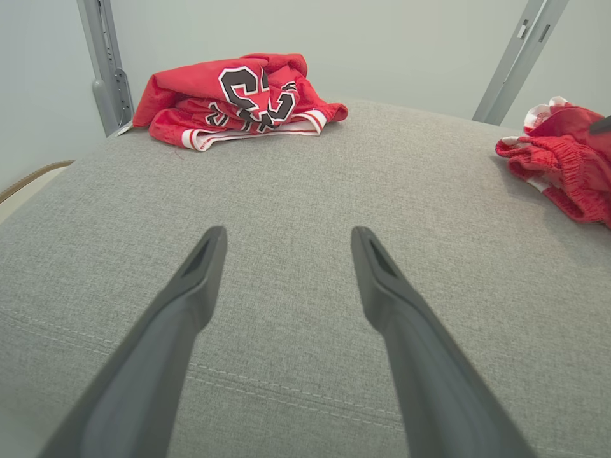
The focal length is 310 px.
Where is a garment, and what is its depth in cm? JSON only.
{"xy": [244, 97], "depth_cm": 32.9}
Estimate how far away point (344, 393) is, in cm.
19.5
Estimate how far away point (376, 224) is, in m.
0.271
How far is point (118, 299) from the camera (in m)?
0.217
